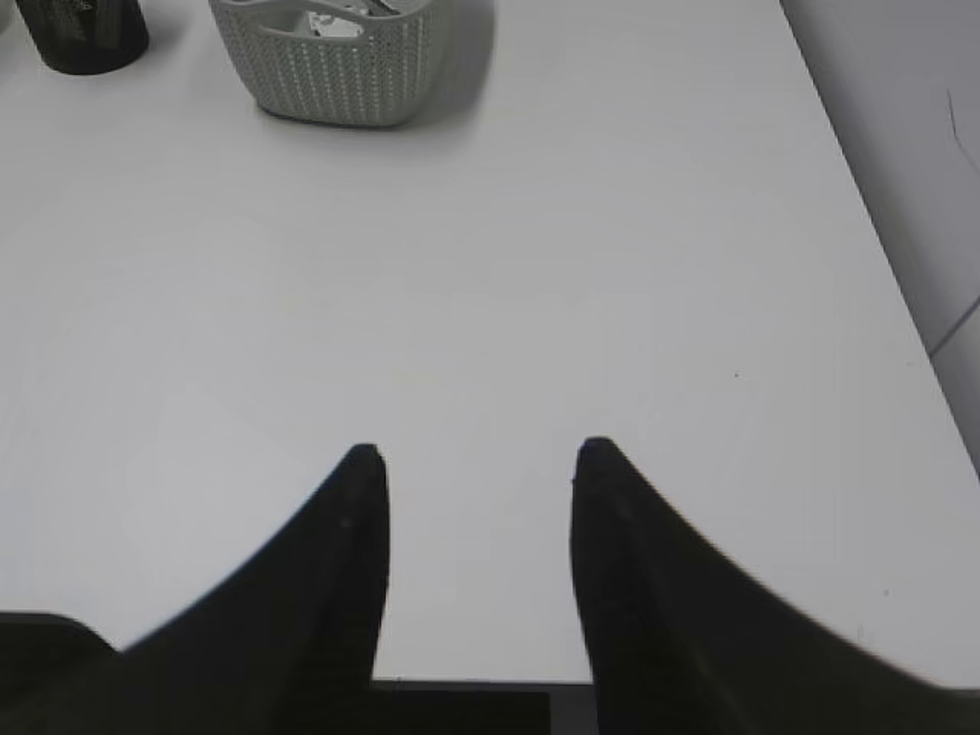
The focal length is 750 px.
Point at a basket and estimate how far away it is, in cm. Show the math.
Pixel: (369, 77)
Endpoints: (233, 63), (438, 63)
Size in the image = 438 - 233 = 205 px
Physical size: about 13.3 cm
Distance from the camera = focal length * physical size / size in the image = 750 * 13.3 / 205 = 48.7 cm
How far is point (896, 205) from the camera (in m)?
0.491
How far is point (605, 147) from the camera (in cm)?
52.6
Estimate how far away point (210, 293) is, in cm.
43.0
